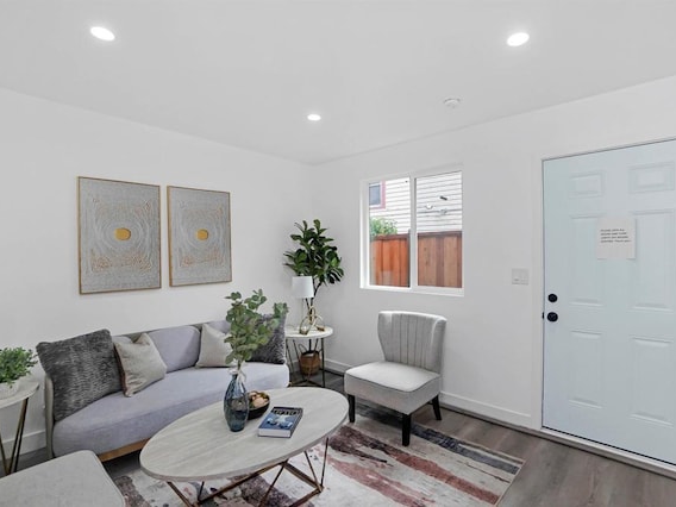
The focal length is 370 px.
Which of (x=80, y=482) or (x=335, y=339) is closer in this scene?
(x=80, y=482)

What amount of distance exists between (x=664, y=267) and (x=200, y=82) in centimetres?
320

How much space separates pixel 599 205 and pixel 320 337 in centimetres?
257

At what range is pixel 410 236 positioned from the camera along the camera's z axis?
148 inches

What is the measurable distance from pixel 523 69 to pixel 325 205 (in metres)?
2.62

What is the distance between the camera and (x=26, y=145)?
2.59 m

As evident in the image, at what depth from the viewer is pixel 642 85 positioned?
2.38m

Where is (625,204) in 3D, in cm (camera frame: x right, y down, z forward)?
(193, -33, 244)

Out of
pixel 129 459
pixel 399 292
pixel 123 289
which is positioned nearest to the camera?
pixel 129 459

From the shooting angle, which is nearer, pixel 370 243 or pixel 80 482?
pixel 80 482

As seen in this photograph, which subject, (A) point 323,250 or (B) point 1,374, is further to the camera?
(A) point 323,250

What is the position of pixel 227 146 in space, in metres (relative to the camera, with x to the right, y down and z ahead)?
(-1.13, -1.09, 3.76)

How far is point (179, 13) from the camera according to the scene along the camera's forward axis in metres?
1.70

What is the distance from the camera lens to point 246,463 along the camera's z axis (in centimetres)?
165

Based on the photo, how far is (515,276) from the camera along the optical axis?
2916 mm

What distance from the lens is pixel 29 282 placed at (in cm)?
258

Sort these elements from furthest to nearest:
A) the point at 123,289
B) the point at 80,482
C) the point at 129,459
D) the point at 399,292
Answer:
the point at 399,292, the point at 123,289, the point at 129,459, the point at 80,482

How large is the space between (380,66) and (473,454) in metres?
2.61

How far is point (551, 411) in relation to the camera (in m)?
2.76

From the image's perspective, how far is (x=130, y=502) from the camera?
2051mm

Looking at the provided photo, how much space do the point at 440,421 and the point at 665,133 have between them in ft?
8.43

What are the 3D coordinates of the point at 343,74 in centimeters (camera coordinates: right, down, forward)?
(3, -111, 227)

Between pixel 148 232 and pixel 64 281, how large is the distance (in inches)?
27.5
